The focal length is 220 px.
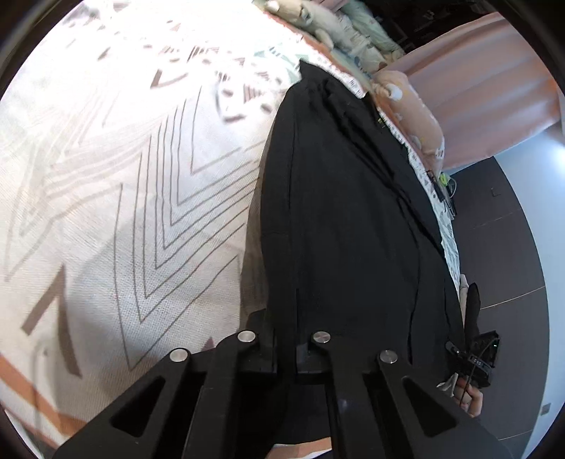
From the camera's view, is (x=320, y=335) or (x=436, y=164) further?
(x=436, y=164)

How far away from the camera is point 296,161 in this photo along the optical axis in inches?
7.07

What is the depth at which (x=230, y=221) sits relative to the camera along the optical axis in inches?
5.01

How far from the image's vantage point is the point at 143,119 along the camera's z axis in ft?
0.352

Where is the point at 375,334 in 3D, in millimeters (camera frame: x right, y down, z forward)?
(88, 89, 177)

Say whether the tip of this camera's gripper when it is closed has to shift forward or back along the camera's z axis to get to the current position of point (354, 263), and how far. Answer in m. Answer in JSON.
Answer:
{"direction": "forward", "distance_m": 0.054}

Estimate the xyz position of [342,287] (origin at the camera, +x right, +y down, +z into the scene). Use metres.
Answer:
(0.048, 0.038, 0.165)

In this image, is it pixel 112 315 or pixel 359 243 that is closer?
pixel 112 315

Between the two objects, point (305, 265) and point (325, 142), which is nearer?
point (305, 265)

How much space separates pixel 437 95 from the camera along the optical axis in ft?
3.333

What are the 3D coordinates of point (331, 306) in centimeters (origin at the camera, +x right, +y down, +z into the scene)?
(3.6, 4.9, 15.1)

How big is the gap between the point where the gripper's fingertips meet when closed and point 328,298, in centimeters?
4.1

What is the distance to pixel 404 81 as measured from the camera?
0.792 metres

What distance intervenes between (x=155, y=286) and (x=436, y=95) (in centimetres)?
185.8

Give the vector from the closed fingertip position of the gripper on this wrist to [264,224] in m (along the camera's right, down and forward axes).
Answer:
(-0.010, -0.044, -0.002)

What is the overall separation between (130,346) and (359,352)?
9.4 centimetres

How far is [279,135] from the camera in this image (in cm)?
17.5

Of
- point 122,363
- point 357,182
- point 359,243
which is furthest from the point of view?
point 357,182

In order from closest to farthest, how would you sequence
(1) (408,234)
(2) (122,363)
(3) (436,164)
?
(2) (122,363), (1) (408,234), (3) (436,164)

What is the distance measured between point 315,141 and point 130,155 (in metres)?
0.186

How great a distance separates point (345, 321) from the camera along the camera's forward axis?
0.513 feet

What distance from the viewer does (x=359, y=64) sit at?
1064 millimetres

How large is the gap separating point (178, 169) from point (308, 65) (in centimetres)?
44.4

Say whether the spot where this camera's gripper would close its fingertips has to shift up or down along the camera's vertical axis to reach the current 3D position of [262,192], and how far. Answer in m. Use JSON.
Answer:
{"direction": "up", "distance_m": 0.065}

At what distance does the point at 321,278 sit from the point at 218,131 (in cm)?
13.1

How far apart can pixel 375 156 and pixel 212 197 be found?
313mm

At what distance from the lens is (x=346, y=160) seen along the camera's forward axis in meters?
0.255
